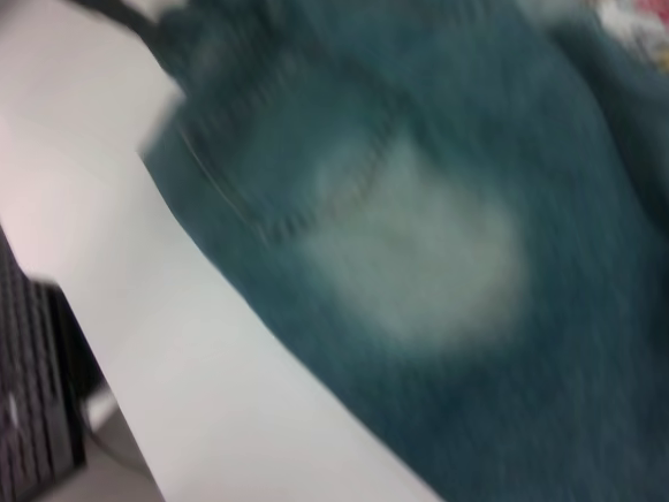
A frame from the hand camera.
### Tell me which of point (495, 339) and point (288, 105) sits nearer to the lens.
point (495, 339)

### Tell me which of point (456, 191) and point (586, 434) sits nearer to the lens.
point (586, 434)

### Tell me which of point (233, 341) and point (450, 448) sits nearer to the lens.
point (450, 448)

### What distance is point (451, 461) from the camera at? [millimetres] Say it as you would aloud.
two hundred ninety-eight millimetres

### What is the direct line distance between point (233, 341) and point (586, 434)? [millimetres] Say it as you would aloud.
two hundred eight millimetres

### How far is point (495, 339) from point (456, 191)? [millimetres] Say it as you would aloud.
eighty-four millimetres

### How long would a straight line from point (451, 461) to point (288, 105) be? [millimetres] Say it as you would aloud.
two hundred sixty-three millimetres

